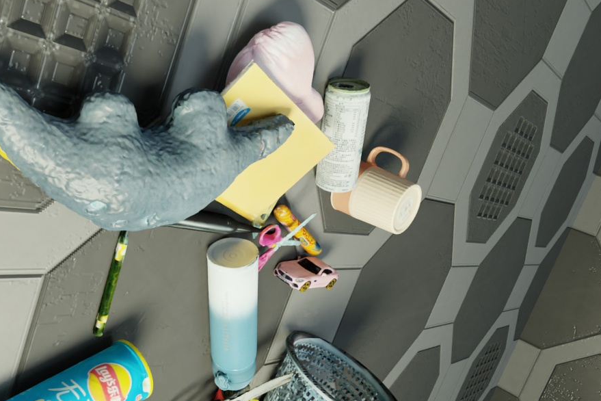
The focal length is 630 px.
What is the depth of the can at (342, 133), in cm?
84.1
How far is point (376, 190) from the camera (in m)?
0.89
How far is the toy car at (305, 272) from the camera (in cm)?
92.4
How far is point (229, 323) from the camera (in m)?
0.78
